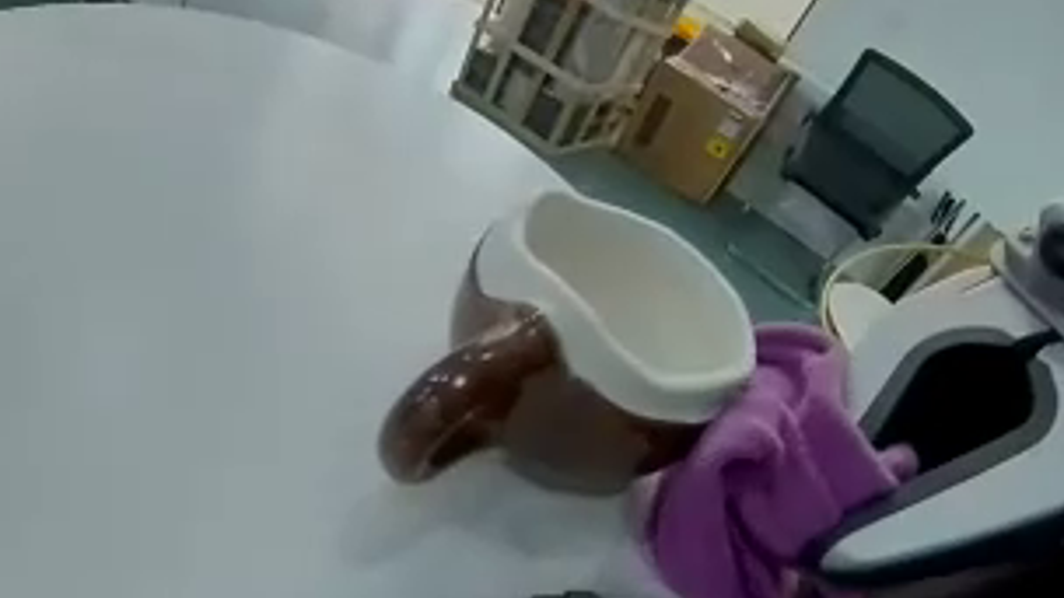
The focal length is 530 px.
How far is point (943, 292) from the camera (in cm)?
16.4
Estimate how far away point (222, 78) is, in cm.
26.8
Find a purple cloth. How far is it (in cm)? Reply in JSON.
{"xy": [785, 463], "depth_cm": 14.3}
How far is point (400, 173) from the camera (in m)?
0.283
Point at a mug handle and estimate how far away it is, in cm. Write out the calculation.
Pixel: (456, 407)
Endpoints: (383, 460), (554, 338)
Size in the image = √((554 - 383)² + (460 - 338)²) = 210 px
True size ≈ 5.1 cm
Depth = focal length · true size / size in the image = 530 · 5.1 / 210 = 12.9 cm
